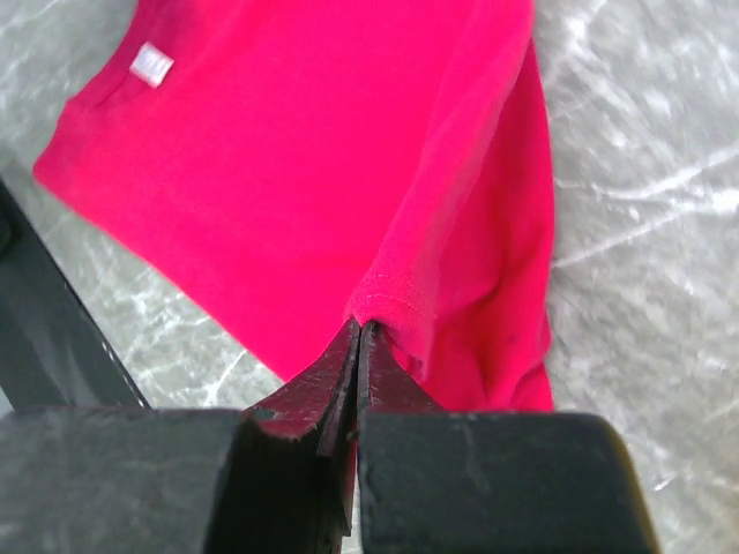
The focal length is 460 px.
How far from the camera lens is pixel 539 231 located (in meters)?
0.31

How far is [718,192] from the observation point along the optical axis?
0.29m

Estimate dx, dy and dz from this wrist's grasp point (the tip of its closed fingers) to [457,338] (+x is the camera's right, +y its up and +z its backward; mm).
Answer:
(61, -26, -168)

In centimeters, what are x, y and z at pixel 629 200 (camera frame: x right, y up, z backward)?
(16.8, 5.0, -30.2)

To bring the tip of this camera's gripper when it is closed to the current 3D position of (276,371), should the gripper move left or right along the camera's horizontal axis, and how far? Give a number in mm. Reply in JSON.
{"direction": "left", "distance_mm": 76}

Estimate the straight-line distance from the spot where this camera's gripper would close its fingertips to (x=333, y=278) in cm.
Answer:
20.3

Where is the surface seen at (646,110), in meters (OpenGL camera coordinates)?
(0.180, 0.111, -0.302)

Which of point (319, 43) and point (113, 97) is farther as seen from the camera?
point (113, 97)

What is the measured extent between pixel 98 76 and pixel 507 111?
377 mm

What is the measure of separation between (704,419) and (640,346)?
0.188 feet

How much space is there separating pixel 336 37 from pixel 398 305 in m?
0.29

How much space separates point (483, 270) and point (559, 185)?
0.08 m

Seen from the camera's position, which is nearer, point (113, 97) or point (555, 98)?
point (555, 98)

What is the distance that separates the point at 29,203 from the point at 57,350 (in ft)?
0.49

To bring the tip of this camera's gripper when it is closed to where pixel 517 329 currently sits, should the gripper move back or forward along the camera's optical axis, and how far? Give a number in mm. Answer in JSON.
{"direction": "forward", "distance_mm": 155}

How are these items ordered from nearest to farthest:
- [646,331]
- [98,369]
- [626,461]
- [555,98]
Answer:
[626,461], [646,331], [555,98], [98,369]

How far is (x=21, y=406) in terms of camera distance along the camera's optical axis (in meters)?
0.42

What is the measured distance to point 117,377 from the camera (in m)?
0.40

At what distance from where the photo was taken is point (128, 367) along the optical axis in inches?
15.80

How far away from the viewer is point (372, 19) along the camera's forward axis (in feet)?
1.15

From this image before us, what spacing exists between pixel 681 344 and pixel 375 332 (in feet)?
0.83

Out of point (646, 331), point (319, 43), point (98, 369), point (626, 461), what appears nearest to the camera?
point (626, 461)

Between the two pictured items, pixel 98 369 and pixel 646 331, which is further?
pixel 98 369

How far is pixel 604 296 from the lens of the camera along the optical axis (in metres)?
0.30

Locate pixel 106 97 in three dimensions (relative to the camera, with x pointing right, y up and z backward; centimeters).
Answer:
(-25.3, 16.5, -41.8)

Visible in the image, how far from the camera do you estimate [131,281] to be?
40.7cm

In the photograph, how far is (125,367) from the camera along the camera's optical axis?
0.40 metres
